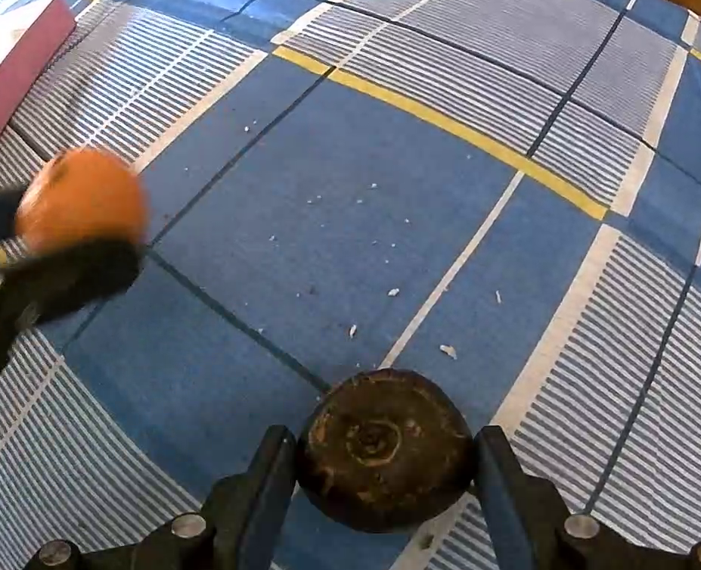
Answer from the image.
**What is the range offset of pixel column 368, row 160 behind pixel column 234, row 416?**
The front-to-back separation from pixel column 234, row 416 back to pixel column 368, row 160 is 3.7 centimeters.

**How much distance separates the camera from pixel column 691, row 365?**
Measured from the camera, pixel column 691, row 365 is 12.9 centimeters away.

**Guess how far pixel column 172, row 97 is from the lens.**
Pixel column 172, row 97 has a depth from the camera of 19.7 centimeters.

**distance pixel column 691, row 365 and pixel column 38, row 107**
Pixel column 691, row 365 and pixel column 38, row 107 sit about 33.1 centimeters from each other.

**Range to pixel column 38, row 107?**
Seen from the camera, pixel column 38, row 107 lies at a depth of 20.6 centimeters.

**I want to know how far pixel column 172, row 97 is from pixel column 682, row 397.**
Pixel column 172, row 97 and pixel column 682, row 397 sit about 24.5 centimeters from each other.

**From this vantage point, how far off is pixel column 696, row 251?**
Measured from the camera, pixel column 696, row 251 is 14.4 centimeters away.

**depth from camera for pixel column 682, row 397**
Relative to the camera, pixel column 682, row 397 sits at a depth of 12.5 centimeters.

